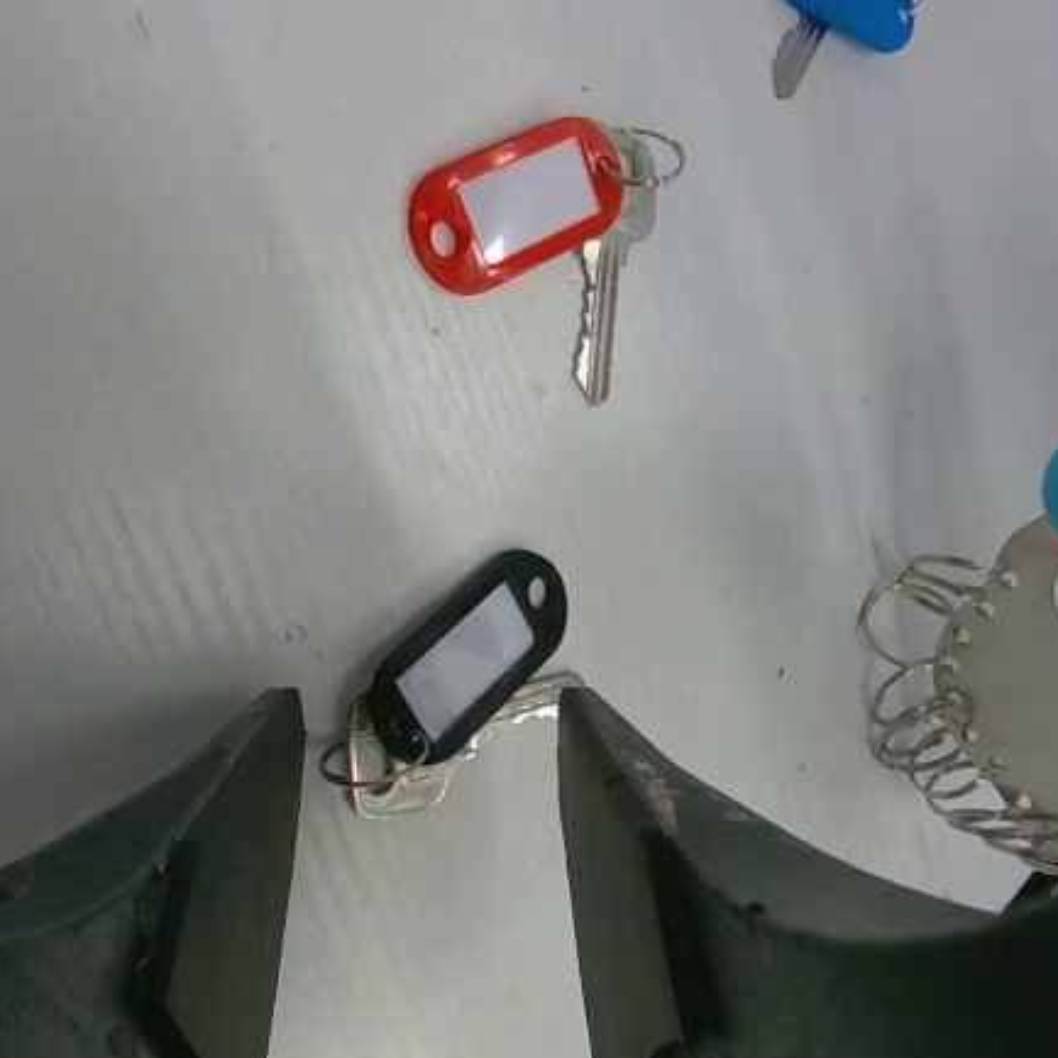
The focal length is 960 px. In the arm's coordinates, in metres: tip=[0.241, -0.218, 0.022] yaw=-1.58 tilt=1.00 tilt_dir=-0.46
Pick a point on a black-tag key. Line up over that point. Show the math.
Black-tag key: at (472, 656)
Going straight down, the gripper lands at: (396, 701)
Error right in the image ≈ 0.017 m
Error up in the image ≈ 0.007 m
Image right, in the arm's axes = (cos(yaw), sin(yaw)) = (cos(-1.58), sin(-1.58)) = (-0.009, -1.000)
Image up, in the arm's axes = (-sin(yaw), cos(yaw)) = (1.000, -0.009)
Move = error right × image right + error up × image up = 0.017 × (-0.009, -1.000) + 0.007 × (1.000, -0.009) = (0.007, -0.017) m
New position = tip + move = (0.241, -0.218) + (0.007, -0.017) = (0.248, -0.235) m
Length of the move = √(0.007² + (-0.017)²) = 0.018 m
Lined up already (within 0.02 m)? 0.018 < 0.02, so yes
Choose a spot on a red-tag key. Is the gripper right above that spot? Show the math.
Red-tag key: at (529, 201)
Going straight down, the gripper lands at: (396, 701)
Error right in the image ≈ 0.027 m
Error up in the image ≈ 0.087 m
Image right, in the arm's axes = (cos(yaw), sin(yaw)) = (cos(-1.58), sin(-1.58)) = (-0.009, -1.000)
Image up, in the arm's axes = (-sin(yaw), cos(yaw)) = (1.000, -0.009)
Move = error right × image right + error up × image up = 0.027 × (-0.009, -1.000) + 0.087 × (1.000, -0.009) = (0.087, -0.028) m
New position = tip + move = (0.241, -0.218) + (0.087, -0.028) = (0.328, -0.246) m
Length of the move = √(0.087² + (-0.028)²) = 0.091 m
Lined up (within 0.02 m)? 0.091 ≥ 0.02, so no
